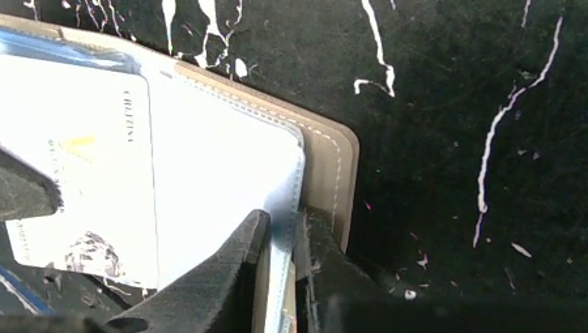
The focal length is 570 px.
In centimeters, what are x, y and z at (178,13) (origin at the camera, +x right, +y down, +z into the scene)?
(-3.0, -4.0, 15.0)

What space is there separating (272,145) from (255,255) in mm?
35

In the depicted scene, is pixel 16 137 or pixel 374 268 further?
pixel 16 137

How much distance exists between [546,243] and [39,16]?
0.171 metres

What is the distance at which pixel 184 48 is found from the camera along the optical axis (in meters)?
0.154

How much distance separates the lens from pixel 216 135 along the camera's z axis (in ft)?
0.514

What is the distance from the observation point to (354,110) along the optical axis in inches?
5.08

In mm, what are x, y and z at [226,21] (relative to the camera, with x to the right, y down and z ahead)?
(-17, -36, 140)

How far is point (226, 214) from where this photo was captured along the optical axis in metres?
0.166

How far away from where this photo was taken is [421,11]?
10.8 cm

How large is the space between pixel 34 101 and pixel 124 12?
0.043 metres

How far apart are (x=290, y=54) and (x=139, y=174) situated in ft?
0.239

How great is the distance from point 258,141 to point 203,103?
0.020 metres

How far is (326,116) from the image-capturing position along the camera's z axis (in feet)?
0.444

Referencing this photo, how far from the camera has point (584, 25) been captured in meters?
0.091

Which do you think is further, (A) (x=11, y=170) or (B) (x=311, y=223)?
(A) (x=11, y=170)

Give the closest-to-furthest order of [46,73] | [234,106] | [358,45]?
1. [358,45]
2. [234,106]
3. [46,73]

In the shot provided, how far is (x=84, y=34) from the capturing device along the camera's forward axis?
0.571ft

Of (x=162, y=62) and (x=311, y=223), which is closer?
(x=311, y=223)

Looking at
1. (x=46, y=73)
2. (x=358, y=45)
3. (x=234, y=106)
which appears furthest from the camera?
(x=46, y=73)

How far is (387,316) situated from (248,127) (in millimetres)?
117

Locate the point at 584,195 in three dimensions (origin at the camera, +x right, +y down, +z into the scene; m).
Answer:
(0.055, 0.005, 0.105)

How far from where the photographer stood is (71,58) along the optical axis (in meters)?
0.168
